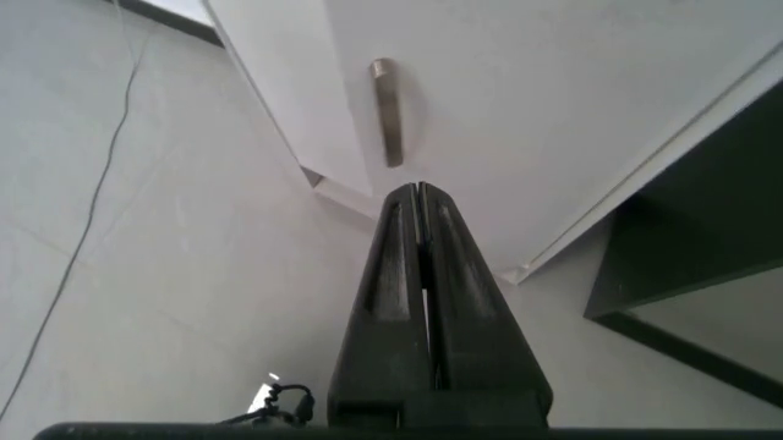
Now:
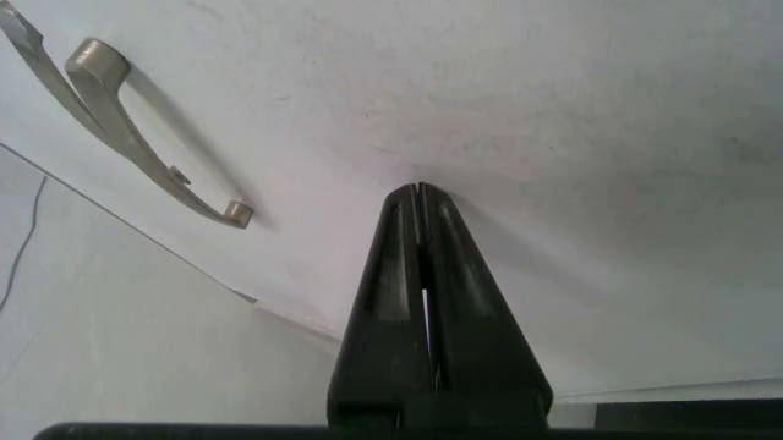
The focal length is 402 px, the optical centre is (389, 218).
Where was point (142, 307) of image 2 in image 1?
[222, 182]
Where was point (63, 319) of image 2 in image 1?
[156, 186]
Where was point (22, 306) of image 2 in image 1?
[122, 173]
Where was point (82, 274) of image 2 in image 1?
[170, 152]
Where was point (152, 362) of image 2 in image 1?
[230, 225]
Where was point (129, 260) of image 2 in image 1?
[209, 145]
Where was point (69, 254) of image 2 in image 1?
[158, 136]
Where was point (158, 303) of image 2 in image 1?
[235, 180]
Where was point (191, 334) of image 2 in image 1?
[262, 206]
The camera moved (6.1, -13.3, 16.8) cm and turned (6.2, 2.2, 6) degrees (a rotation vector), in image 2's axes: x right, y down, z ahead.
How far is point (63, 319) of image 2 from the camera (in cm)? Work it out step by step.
Match in image 1: (156, 186)
Lens distortion: small
With the camera's turn undone = (156, 186) rotated by (-6.2, -2.2, -6) degrees = (135, 255)
Shift in x = 135 − 63 = 72 px
Pixels from centre = 135 − 389 = -254 px
Depth = (focal length × move right − pixels from centre × move ahead) ÷ shift = (402 × 6.1 − (-254) × 16.8) ÷ 72 = (2452.2 − (-4267.2)) ÷ 72 = 6719.4 ÷ 72 = 93.3 cm
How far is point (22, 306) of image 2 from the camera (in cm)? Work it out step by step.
Match in image 1: (122, 173)
Lens distortion: small
With the camera's turn undone = (122, 173) rotated by (-6.2, -2.2, -6) degrees = (99, 246)
Shift in x = 99 − 22 = 77 px
Pixels from centre = 99 − 389 = -290 px
Depth = (focal length × move right − pixels from centre × move ahead) ÷ shift = (402 × 6.1 − (-290) × 16.8) ÷ 77 = (2452.2 − (-4872)) ÷ 77 = 7324.2 ÷ 77 = 95.1 cm
